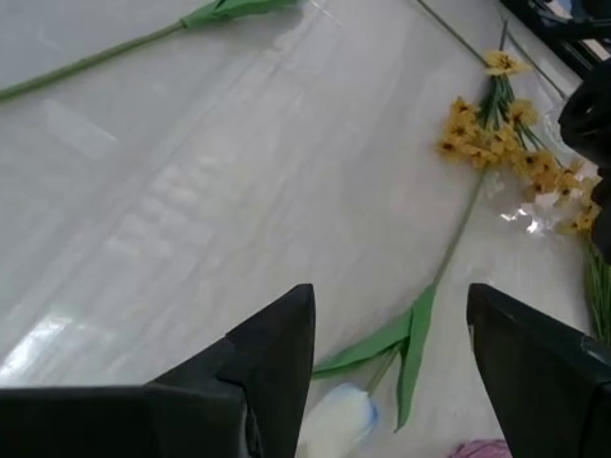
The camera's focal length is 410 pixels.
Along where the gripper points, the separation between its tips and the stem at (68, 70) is 16.6 cm.
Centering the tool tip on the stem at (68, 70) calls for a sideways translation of 18.2 cm left.
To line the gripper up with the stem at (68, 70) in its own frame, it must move 6.4 cm up.
